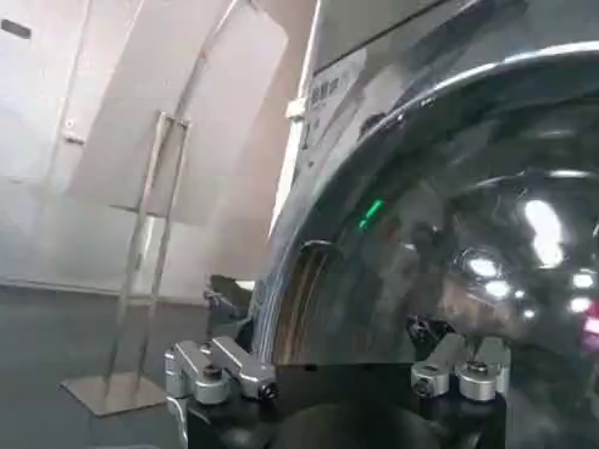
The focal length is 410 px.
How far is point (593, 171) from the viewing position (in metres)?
0.245

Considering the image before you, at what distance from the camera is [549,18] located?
234mm

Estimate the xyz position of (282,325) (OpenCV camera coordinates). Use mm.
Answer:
(-17, 102, 408)

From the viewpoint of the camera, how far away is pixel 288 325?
1.342 feet

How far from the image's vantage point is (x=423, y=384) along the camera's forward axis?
14.2 cm

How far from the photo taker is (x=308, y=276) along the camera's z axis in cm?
40.5

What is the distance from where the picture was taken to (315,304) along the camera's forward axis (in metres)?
0.410

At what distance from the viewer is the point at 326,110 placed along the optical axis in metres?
0.515

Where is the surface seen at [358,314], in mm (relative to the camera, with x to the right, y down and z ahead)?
(59, 90, 403)

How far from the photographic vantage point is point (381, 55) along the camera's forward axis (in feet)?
1.417

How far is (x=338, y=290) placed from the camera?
1.333 ft
